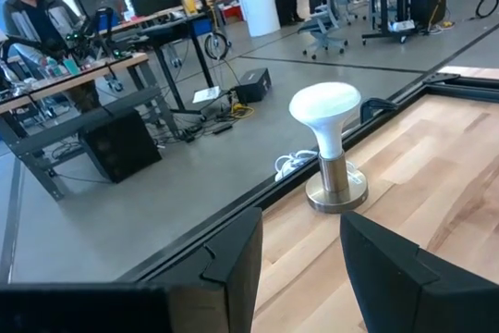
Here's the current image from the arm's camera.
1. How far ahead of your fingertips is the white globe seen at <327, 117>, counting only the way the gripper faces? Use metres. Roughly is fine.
0.27 metres
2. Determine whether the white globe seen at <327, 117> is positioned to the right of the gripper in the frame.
Yes
